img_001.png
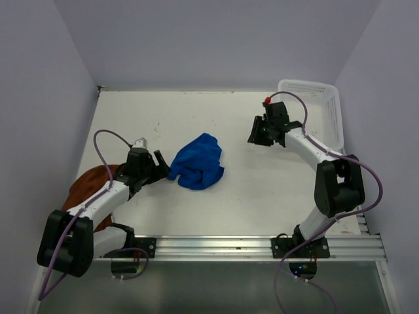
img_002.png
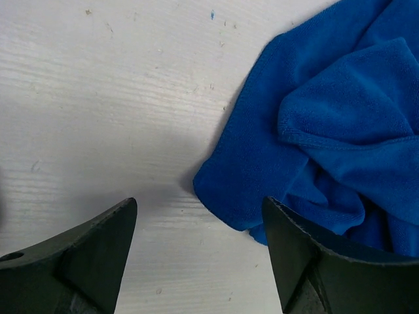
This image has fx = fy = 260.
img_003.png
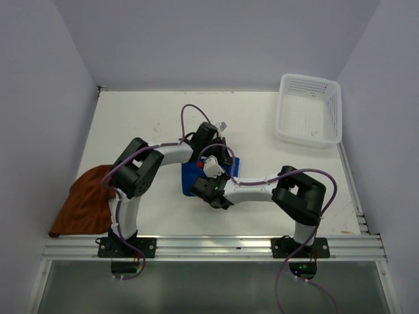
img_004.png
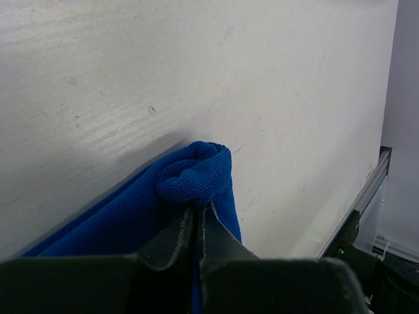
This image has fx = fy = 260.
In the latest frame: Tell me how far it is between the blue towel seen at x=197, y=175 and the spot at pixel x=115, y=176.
about 4.3 cm
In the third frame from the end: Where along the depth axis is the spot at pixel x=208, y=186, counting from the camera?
about 17.4 cm
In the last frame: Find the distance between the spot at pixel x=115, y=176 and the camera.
about 13.3 cm
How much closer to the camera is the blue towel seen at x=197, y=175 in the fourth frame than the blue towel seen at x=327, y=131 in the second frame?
4.5 cm
